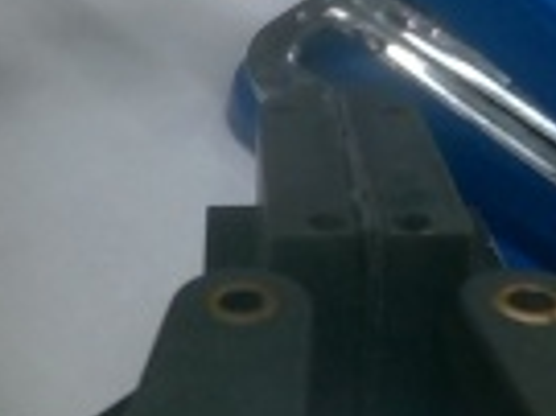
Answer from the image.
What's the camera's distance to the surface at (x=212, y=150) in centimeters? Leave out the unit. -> 18
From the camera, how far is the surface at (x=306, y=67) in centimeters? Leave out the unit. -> 17
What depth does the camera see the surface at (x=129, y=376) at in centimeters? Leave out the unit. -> 15
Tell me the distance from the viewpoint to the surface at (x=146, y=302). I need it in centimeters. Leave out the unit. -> 16
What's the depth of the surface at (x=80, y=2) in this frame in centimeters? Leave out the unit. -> 21
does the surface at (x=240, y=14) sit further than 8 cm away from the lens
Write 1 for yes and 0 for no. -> 1
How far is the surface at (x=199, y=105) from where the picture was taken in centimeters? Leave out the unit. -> 19
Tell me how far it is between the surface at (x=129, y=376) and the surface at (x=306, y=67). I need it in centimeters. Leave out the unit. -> 6
